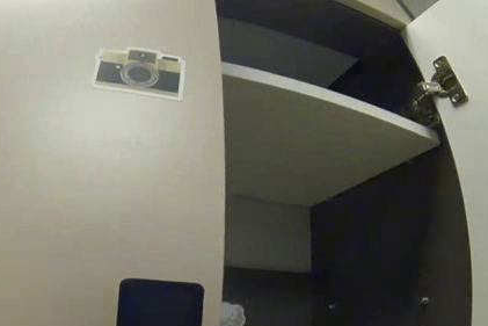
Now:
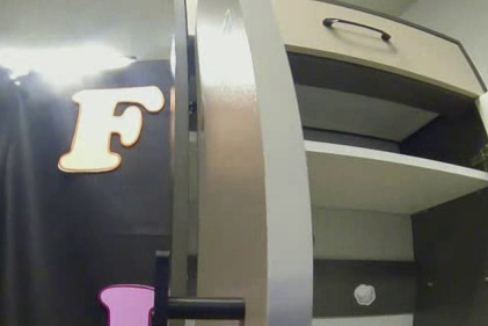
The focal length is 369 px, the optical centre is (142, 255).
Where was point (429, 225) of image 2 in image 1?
[335, 219]
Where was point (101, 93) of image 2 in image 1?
out of view
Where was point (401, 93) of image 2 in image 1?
[281, 18]
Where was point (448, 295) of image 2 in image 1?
[357, 325]
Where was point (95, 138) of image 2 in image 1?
out of view
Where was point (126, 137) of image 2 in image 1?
out of view
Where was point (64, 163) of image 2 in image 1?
out of view
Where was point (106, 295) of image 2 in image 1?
out of view
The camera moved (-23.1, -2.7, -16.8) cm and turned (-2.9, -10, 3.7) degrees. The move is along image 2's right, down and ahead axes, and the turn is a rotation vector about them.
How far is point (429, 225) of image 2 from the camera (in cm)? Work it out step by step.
In image 1: (335, 219)
Lens distortion: too large to triangulate
Estimated depth ≈ 57.1 cm
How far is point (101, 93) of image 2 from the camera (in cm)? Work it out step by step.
In image 1: out of view, so can't triangulate
Estimated depth ≈ 94.1 cm
